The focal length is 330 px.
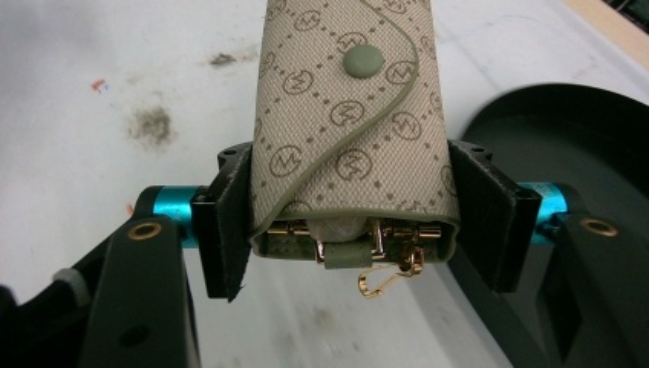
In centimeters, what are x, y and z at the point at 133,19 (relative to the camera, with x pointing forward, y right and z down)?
(24.5, -14.1, -12.2)

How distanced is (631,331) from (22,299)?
21.1cm

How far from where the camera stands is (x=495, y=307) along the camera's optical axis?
0.143 metres

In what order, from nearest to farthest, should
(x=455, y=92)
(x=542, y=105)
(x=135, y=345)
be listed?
(x=135, y=345)
(x=542, y=105)
(x=455, y=92)

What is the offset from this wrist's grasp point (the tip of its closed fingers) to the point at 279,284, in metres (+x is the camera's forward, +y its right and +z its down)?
(0.048, -0.030, 0.042)

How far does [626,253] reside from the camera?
6.3cm

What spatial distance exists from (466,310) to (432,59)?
4.70 inches

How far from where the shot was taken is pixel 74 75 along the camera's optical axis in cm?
21.7

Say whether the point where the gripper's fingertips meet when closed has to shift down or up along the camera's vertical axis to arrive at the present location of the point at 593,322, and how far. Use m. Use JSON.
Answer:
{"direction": "down", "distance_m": 0.017}

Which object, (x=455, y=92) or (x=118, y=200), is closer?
(x=118, y=200)

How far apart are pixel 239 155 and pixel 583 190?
0.201m

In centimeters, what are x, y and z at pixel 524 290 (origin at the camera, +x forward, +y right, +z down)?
(16.4, 9.9, 5.3)

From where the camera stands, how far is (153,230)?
7.0cm

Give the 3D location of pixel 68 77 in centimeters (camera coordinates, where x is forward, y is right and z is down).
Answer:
(21.6, -16.7, -6.9)

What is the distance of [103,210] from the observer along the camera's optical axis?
0.174 m

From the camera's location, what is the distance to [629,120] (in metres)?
0.191

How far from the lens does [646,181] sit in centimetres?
19.2

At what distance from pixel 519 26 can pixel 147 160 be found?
0.949 ft

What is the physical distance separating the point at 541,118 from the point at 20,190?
30.7cm

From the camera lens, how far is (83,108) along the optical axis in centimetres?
20.5

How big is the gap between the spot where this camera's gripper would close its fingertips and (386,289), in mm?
70

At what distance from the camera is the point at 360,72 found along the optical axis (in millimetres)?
92

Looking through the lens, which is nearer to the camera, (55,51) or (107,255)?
(107,255)

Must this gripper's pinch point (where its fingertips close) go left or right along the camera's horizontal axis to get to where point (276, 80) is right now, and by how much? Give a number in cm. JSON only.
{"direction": "left", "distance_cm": 2.3}

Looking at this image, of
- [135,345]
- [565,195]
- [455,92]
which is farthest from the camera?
[455,92]

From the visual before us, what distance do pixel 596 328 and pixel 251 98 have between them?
0.655 ft

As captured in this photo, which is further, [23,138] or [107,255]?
[23,138]
